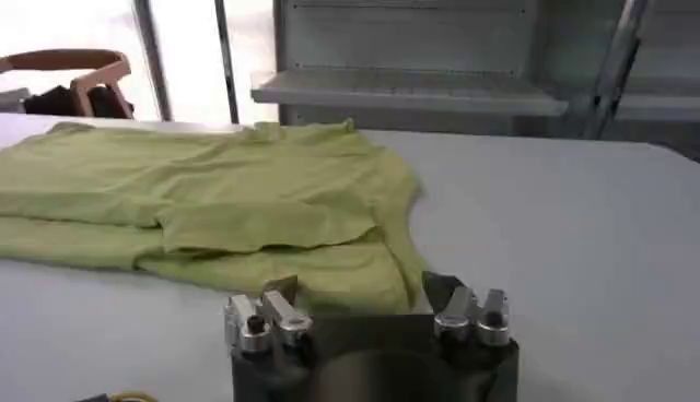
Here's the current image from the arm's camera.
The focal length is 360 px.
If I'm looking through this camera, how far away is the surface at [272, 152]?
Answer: I'd say 459 mm.
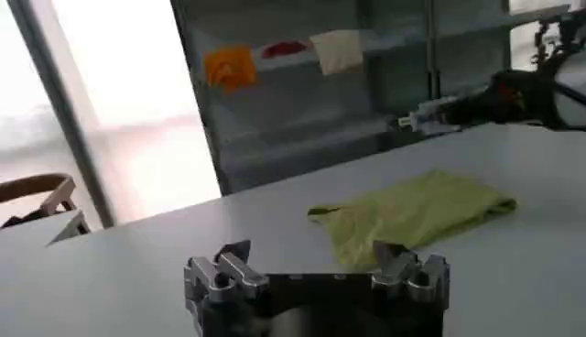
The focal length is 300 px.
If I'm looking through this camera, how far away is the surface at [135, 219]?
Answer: I'd say 1757 mm.
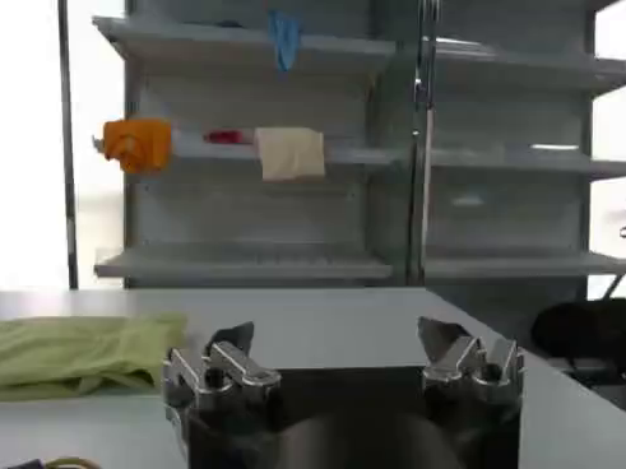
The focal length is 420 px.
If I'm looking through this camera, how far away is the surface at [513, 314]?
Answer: I'd say 1689 mm.
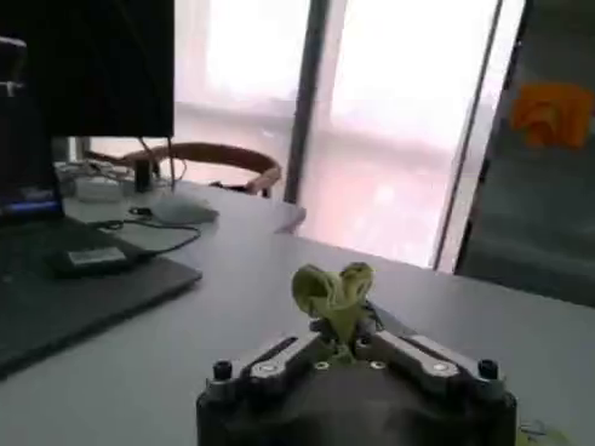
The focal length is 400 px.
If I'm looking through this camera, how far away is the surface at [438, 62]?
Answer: I'd say 1530 mm.
